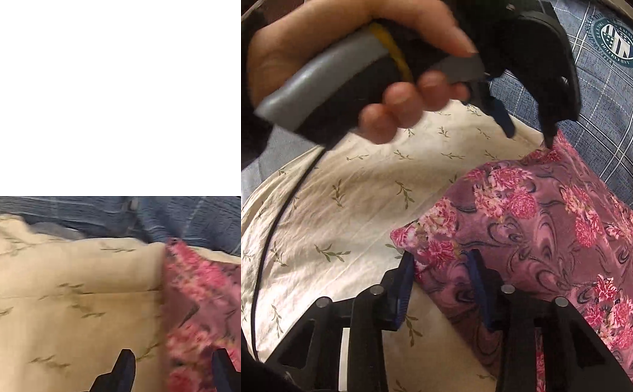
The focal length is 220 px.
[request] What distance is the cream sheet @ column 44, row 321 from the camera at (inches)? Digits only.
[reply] 5.7
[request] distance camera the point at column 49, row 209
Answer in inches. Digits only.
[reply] 7.1
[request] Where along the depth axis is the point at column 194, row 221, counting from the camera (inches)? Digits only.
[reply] 7.4
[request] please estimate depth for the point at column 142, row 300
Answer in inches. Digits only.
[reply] 6.8
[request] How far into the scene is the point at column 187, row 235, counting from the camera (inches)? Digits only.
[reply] 7.8
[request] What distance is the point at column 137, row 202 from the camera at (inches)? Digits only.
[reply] 7.0
